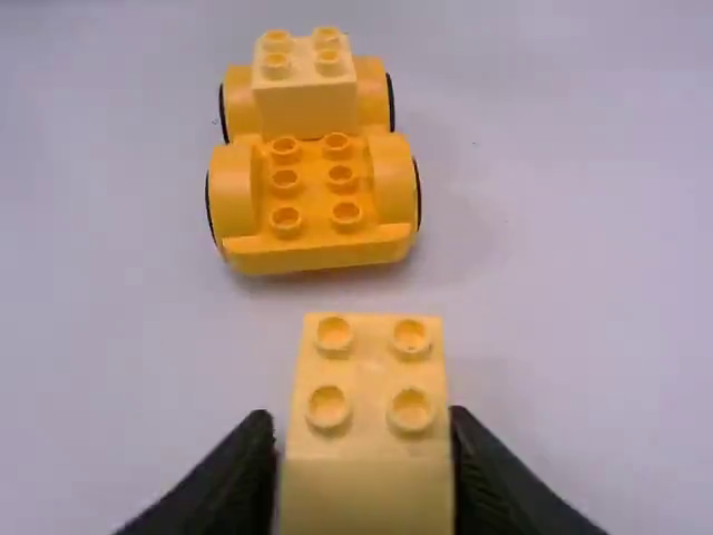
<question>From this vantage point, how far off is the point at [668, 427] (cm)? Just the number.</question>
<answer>10.4</answer>
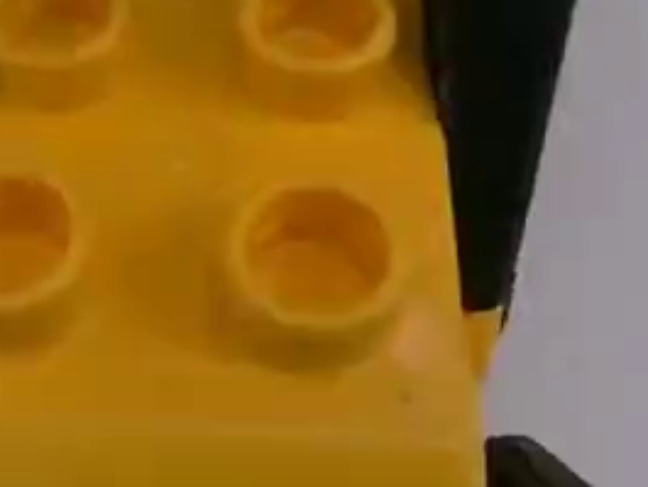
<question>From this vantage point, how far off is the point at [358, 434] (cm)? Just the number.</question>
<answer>5.4</answer>
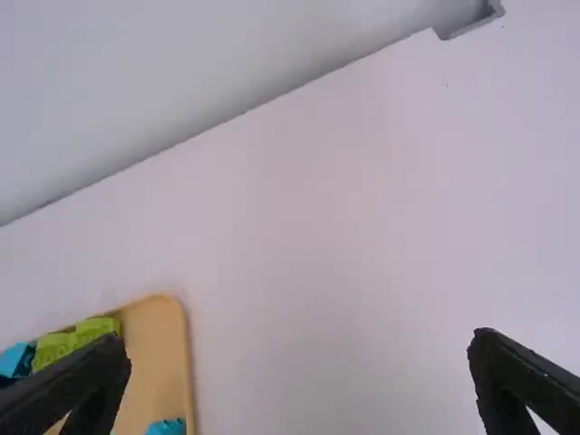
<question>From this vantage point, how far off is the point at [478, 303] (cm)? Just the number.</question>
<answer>25.6</answer>
